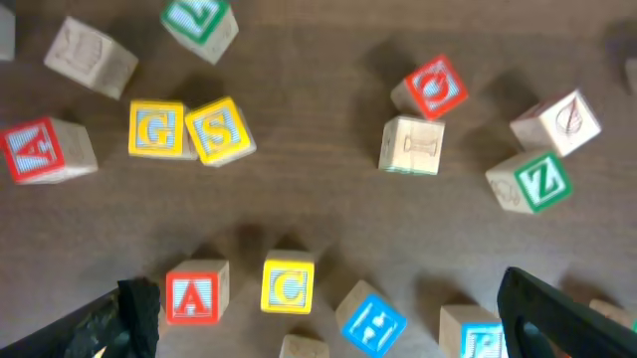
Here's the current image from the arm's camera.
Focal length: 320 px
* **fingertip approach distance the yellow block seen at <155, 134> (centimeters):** 11
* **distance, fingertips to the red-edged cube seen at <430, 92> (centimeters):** 15
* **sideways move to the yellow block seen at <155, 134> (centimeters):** left by 9
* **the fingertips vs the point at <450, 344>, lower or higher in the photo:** higher
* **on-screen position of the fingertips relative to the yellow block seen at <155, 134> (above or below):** below
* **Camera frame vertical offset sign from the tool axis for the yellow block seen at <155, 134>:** up
